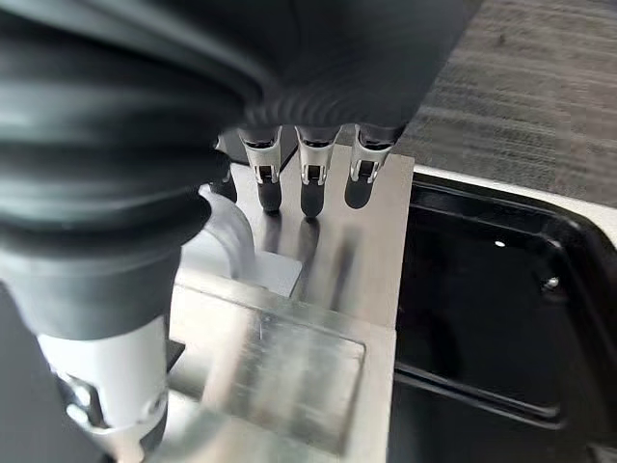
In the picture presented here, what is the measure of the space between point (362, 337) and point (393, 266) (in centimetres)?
5.1

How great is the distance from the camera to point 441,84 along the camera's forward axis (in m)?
0.497

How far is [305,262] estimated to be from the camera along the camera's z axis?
16.3 cm

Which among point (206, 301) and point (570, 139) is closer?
point (206, 301)

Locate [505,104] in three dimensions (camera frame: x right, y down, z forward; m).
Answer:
(0.339, -0.230, 0.488)

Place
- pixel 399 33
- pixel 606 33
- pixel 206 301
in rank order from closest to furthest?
pixel 399 33 → pixel 206 301 → pixel 606 33

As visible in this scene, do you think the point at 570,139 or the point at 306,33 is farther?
the point at 570,139

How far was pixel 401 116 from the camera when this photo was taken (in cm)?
9.1

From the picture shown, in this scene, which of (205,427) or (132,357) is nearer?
(132,357)

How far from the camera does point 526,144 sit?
0.513 m

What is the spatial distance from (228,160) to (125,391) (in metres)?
0.055

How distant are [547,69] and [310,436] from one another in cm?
59.6

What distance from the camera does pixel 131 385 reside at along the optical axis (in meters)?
0.067

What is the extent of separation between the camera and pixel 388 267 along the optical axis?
0.513ft

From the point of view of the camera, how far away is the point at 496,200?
1.113 ft

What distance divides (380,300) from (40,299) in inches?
4.90

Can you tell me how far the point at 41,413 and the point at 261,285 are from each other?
95mm

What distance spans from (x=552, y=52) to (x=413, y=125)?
20.5cm

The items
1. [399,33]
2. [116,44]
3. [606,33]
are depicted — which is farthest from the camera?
[606,33]

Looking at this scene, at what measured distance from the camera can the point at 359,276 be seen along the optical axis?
153 mm

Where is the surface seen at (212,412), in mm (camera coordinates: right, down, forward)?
(-27, 55, 102)

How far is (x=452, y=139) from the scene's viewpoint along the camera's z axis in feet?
1.791

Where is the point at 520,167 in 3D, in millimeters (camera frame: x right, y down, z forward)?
(399, -142, 539)
